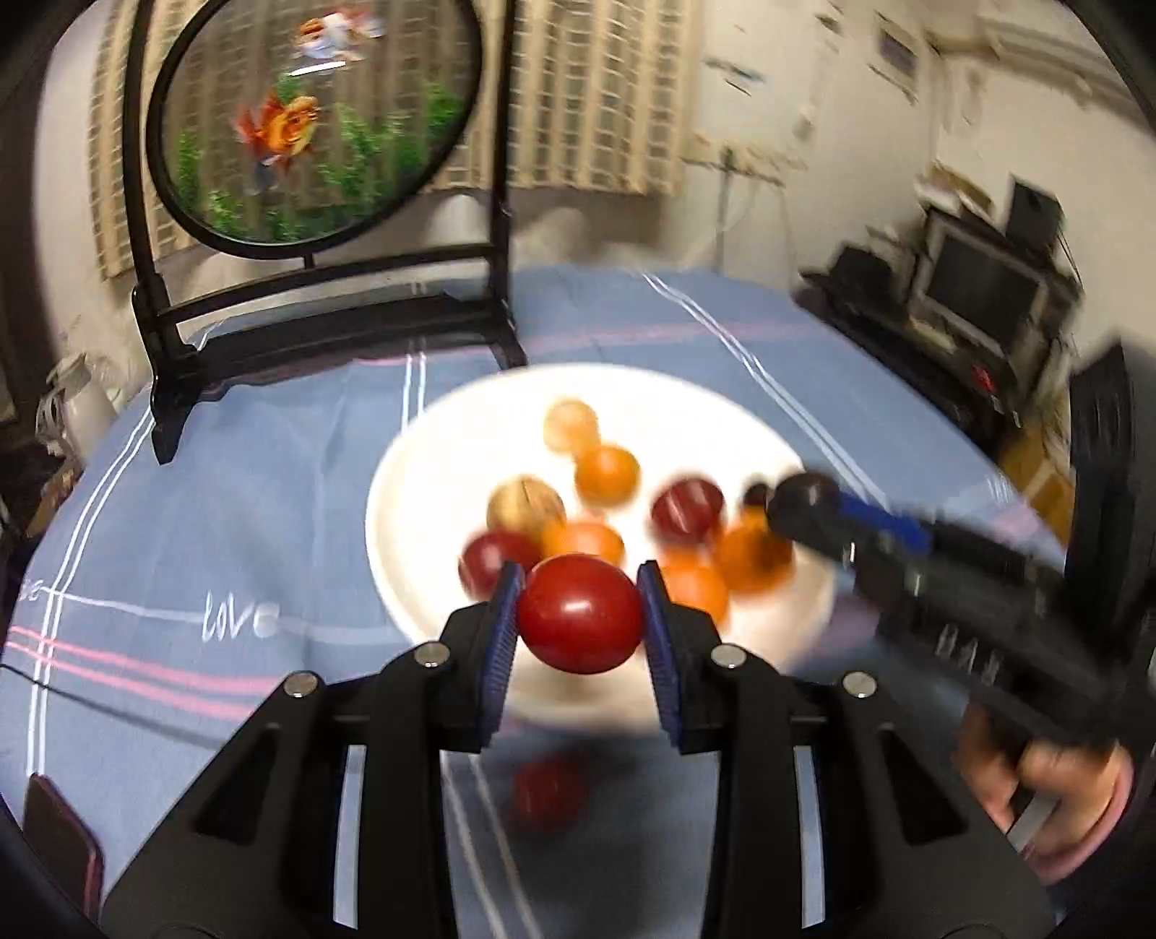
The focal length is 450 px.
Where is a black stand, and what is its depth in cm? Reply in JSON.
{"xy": [439, 321], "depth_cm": 37.3}
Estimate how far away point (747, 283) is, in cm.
59.8
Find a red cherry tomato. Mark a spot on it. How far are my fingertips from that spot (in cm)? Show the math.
Where the fingertips would meet: at (577, 574), depth ~ 13.1 cm
Red cherry tomato: at (579, 611), depth ~ 9.5 cm
Ahead = object depth - fingertip depth = 9.5 - 13.1 = -3.6 cm
Right of the fingertips ~ 0.1 cm
Down from the fingertips ~ -0.1 cm
Distance = sqrt(ahead**2 + right**2 + down**2) = sqrt((-3.6)**2 + 0.1**2 + (-0.1)**2) = 3.6 cm
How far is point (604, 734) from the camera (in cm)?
16.0
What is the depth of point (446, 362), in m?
0.390
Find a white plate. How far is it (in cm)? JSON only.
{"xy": [435, 477], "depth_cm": 25.1}
